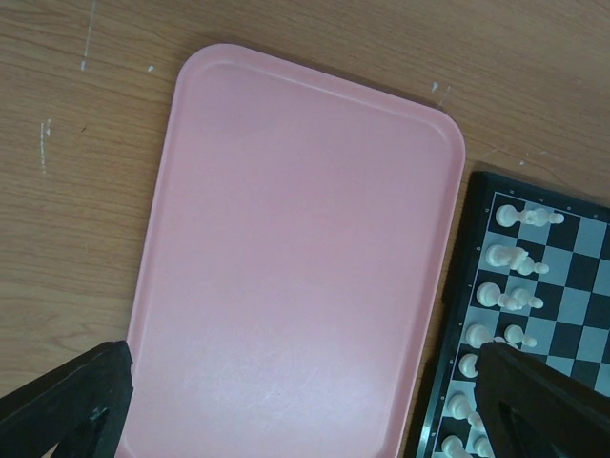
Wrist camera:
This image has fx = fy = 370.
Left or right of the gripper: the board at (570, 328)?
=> right
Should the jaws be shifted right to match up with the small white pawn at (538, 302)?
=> yes
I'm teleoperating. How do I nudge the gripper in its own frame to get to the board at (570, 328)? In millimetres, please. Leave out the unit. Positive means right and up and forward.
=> [242, -149, 196]
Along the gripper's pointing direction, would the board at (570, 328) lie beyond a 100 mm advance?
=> yes
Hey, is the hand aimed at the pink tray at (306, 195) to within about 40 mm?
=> yes
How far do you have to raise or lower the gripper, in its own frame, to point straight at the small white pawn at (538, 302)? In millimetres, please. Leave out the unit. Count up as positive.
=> -104
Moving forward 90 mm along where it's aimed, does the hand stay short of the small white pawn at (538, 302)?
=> yes
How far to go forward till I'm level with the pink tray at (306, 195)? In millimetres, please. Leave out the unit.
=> 188
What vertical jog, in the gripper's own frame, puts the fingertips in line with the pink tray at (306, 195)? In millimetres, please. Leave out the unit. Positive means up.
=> -20
